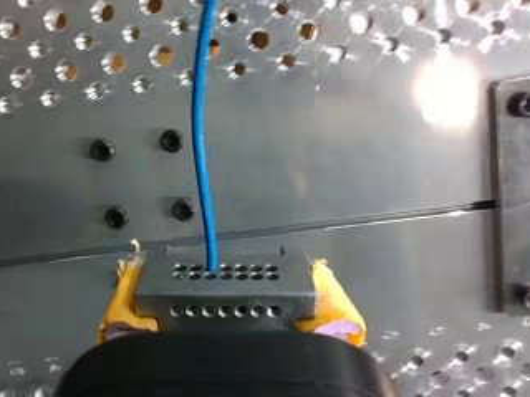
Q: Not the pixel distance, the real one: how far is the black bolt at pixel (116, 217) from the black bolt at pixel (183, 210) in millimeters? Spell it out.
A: thirty millimetres
